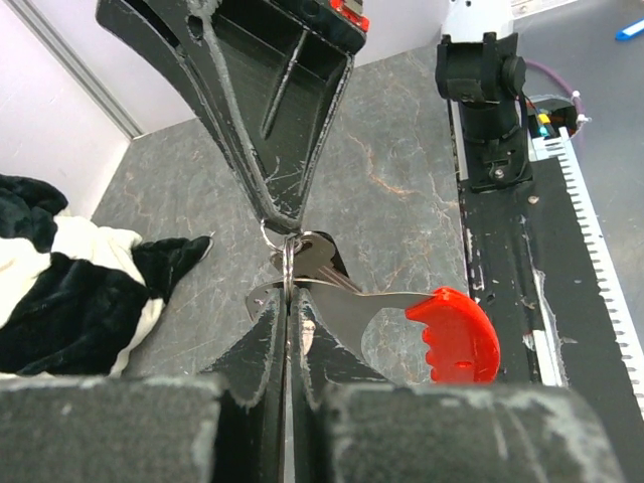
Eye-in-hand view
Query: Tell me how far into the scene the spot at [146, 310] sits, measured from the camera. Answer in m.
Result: 0.572
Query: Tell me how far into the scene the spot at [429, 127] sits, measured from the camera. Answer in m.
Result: 0.645
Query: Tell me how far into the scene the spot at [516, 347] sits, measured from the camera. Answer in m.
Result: 0.419
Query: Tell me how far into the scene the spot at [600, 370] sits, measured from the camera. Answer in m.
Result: 0.381
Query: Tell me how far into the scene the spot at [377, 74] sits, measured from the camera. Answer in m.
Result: 0.775
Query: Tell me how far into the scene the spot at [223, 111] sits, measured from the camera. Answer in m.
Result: 0.158
